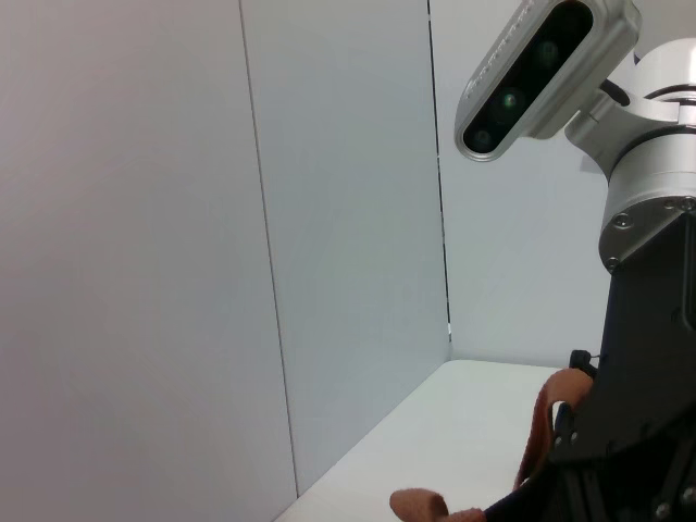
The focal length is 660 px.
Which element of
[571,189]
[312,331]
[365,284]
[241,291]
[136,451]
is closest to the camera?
[136,451]

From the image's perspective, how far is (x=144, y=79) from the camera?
1.499 feet

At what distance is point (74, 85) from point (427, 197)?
54.4 centimetres

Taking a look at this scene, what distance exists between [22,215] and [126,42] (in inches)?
5.50

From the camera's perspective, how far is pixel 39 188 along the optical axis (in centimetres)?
39.1

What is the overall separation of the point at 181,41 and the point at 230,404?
0.927 feet

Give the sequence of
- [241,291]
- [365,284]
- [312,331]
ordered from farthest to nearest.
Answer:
[365,284], [312,331], [241,291]

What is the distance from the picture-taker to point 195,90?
0.50 m

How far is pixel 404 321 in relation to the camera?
821 mm

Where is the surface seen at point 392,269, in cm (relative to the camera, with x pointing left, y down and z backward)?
(-6.1, 0.7, -79.1)

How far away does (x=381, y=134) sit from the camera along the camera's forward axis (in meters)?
0.76

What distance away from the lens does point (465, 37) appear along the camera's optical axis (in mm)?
848

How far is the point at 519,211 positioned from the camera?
34.52 inches

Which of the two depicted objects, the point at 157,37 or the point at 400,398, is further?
the point at 400,398

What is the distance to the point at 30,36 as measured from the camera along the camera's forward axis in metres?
0.38

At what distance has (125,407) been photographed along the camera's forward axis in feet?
1.47

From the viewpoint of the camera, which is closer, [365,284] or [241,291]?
[241,291]

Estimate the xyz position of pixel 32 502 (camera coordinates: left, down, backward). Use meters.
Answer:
(0.181, 0.140, -0.392)

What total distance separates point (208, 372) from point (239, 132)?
0.20 m

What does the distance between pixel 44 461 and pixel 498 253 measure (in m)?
0.65

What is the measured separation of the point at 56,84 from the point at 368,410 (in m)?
0.48

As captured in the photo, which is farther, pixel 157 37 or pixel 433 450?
pixel 433 450

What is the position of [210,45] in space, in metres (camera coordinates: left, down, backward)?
(0.100, -0.168, -0.512)
